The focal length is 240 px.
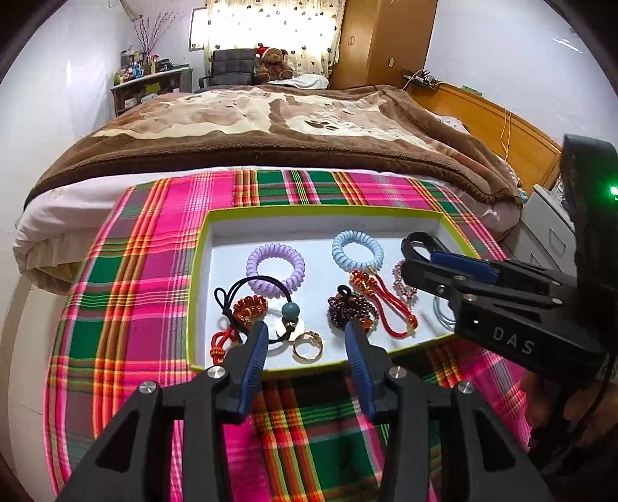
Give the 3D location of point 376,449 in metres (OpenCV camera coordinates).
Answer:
(0.047, 0.123, 0.119)

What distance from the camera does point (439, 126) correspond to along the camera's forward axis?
2.852 feet

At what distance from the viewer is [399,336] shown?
17.8 cm

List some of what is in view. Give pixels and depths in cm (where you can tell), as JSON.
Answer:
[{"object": "pink-and-green plaid cloth", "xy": [128, 309], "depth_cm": 16.1}, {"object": "shallow white tray", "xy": [201, 270], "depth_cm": 17.6}, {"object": "dark purple bead bracelet", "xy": [350, 311]}, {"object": "teal bead", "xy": [291, 311], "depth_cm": 16.8}, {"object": "gold ring", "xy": [307, 350]}]

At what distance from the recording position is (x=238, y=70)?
5.261 ft

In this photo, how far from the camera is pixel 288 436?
0.122m

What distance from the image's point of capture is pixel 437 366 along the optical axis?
163 mm

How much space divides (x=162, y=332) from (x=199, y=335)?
1.55 inches

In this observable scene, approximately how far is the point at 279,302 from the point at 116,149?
61.2 cm

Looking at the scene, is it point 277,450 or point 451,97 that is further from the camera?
point 451,97

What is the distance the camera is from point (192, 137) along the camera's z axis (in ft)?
1.735

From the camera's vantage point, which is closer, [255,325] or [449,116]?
[255,325]

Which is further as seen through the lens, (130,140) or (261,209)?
(130,140)

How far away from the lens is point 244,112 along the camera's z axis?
78.2 centimetres

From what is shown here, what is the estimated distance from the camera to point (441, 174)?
51.2 cm

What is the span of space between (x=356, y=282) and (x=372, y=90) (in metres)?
1.848

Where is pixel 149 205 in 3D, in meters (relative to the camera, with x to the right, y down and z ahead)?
(-0.200, -0.078, 0.251)

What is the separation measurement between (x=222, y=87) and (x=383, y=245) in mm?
2008
